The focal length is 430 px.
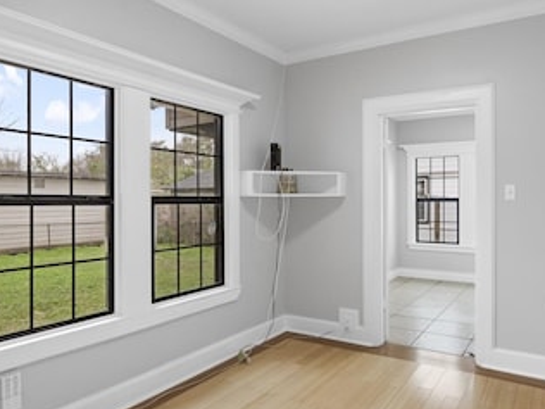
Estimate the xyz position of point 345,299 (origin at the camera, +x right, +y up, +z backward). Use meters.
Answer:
(0.70, -0.88, -3.88)

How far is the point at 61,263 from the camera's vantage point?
254 centimetres

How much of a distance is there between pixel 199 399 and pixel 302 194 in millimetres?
1904

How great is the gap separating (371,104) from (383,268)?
1472 millimetres

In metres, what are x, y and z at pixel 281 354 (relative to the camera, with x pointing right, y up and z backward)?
(0.11, -1.26, -3.59)

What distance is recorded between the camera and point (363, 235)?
3775mm

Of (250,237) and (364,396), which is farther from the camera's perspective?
(250,237)

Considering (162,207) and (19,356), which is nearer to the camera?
(19,356)

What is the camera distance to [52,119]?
254 cm

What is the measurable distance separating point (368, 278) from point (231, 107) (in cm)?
189

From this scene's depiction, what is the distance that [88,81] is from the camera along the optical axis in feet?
8.72

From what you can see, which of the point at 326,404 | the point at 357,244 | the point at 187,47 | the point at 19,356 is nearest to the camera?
the point at 19,356

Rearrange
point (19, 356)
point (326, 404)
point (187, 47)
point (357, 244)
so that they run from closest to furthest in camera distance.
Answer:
1. point (19, 356)
2. point (326, 404)
3. point (187, 47)
4. point (357, 244)

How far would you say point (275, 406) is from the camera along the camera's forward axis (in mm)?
2719

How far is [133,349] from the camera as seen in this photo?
2.85 m

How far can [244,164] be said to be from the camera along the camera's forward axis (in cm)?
376

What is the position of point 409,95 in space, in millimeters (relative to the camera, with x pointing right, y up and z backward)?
(1173, 915, -3473)

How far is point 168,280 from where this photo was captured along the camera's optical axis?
3.20 metres

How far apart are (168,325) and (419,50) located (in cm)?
290

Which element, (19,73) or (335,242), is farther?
(335,242)

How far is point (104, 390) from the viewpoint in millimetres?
2675

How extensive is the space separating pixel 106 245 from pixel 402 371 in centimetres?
227

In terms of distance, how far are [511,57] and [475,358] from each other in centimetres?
235
